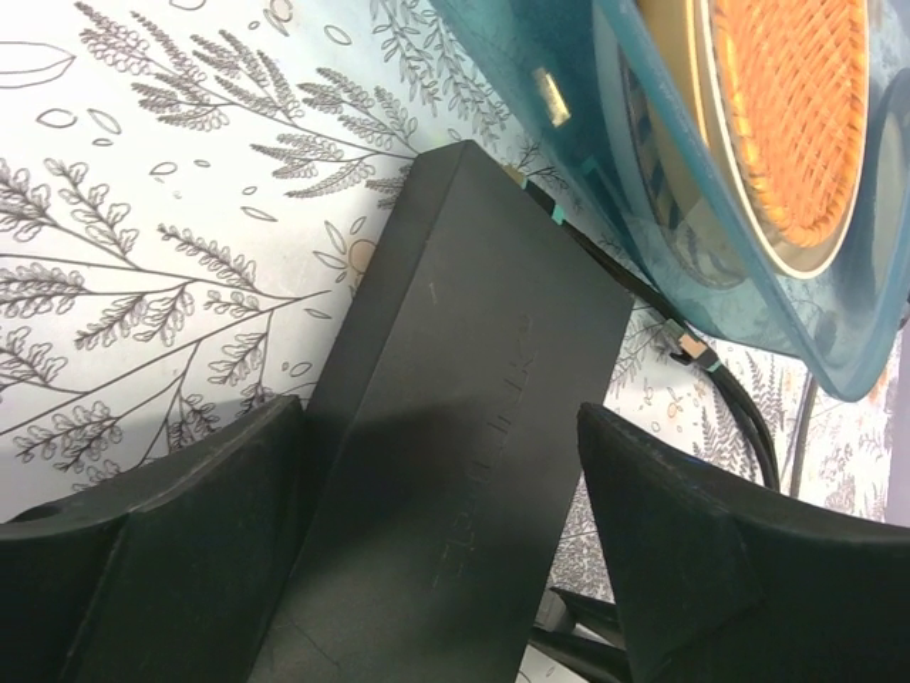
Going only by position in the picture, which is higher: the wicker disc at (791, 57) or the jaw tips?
the wicker disc at (791, 57)

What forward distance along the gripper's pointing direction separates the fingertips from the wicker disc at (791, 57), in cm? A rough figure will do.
18 cm

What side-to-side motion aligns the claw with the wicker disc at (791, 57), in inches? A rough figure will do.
6 in right

